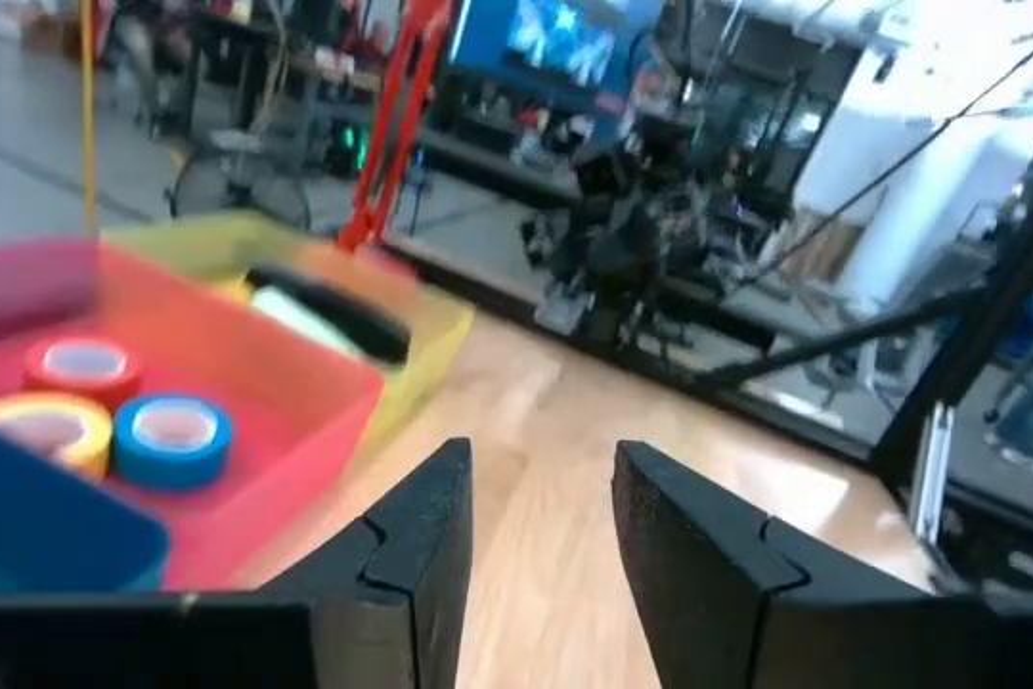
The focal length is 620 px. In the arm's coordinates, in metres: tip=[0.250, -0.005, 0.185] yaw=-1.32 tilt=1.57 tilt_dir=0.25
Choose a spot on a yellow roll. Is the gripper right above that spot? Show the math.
Yellow roll: pixel (52, 422)
Going straight down, the gripper lands: below the image
Offset right in the image ≈ -0.194 m
Offset up in the image ≈ 0.194 m
Image right, in the arm's axes = (cos(yaw), sin(yaw)) = (cos(-1.32), sin(-1.32)) = (0.248, -0.969)
Image up, in the arm's axes = (-sin(yaw), cos(yaw)) = (0.969, 0.248)
Move = offset right × image right + offset up × image up = -0.194 × (0.248, -0.969) + 0.194 × (0.969, 0.248) = (0.140, 0.236) m
Goal = tip + move = (0.250, -0.005) + (0.140, 0.236) = (0.390, 0.231) m
Distance to move = √(0.140² + 0.236²) = 0.274 m
Lined up (within 0.02 m)? 0.274 ≥ 0.02, so no
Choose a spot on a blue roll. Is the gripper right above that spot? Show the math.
Blue roll: pixel (173, 427)
Going straight down, the gripper lands: below the image
Offset right in the image ≈ -0.144 m
Offset up in the image ≈ 0.224 m
Image right, in the arm's axes = (cos(yaw), sin(yaw)) = (cos(-1.32), sin(-1.32)) = (0.248, -0.969)
Image up, in the arm's axes = (-sin(yaw), cos(yaw)) = (0.969, 0.248)
Move = offset right × image right + offset up × image up = -0.144 × (0.248, -0.969) + 0.224 × (0.969, 0.248) = (0.181, 0.195) m
Goal = tip + move = (0.250, -0.005) + (0.181, 0.195) = (0.431, 0.190) m
Distance to move = √(0.181² + 0.195²) = 0.266 m
Lined up (within 0.02 m)? 0.266 ≥ 0.02, so no
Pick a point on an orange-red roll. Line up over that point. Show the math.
Orange-red roll: pixel (83, 366)
Going straight down, the gripper lands: below the image
Offset right in the image ≈ -0.214 m
Offset up in the image ≈ 0.254 m
Image right, in the arm's axes = (cos(yaw), sin(yaw)) = (cos(-1.32), sin(-1.32)) = (0.248, -0.969)
Image up, in the arm's axes = (-sin(yaw), cos(yaw)) = (0.969, 0.248)
Move = offset right × image right + offset up × image up = -0.214 × (0.248, -0.969) + 0.254 × (0.969, 0.248) = (0.193, 0.270) m
Goal = tip + move = (0.250, -0.005) + (0.193, 0.270) = (0.443, 0.265) m
Distance to move = √(0.193² + 0.270²) = 0.332 m
Lined up before the move (within 0.02 m)? 0.332 ≥ 0.02, so no
